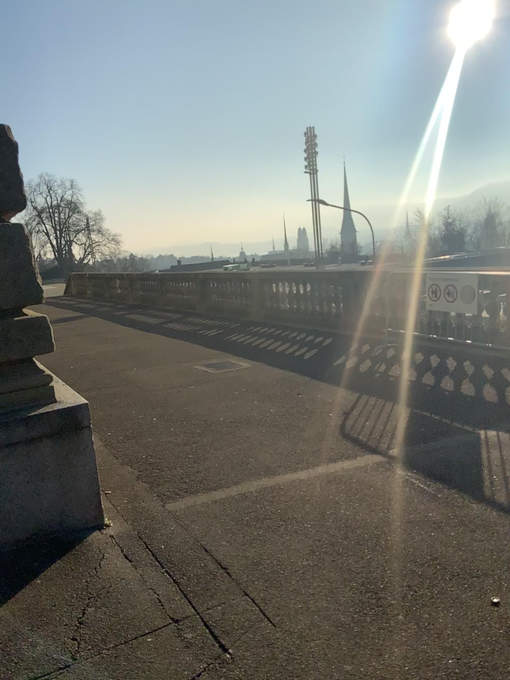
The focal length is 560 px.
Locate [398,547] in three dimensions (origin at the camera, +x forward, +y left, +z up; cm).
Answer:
(278, -72, -107)

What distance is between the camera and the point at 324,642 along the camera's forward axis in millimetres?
2150

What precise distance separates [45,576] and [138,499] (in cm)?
84

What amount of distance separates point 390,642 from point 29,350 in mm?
2237

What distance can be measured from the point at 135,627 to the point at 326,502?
136 cm

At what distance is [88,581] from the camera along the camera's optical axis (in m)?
2.63

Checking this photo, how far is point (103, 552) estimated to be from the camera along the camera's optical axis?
114 inches

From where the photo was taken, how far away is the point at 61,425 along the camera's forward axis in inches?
119

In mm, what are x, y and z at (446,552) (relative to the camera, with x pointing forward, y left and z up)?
(2717, -934, -1067)

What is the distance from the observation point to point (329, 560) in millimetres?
2695

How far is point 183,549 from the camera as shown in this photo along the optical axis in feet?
9.36

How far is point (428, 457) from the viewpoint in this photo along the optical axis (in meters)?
4.00

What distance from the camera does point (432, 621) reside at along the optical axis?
2242mm

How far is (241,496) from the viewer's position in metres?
3.41

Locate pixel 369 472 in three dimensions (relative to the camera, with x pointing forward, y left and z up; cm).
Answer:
(365, -75, -91)

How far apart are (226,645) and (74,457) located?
1376 millimetres
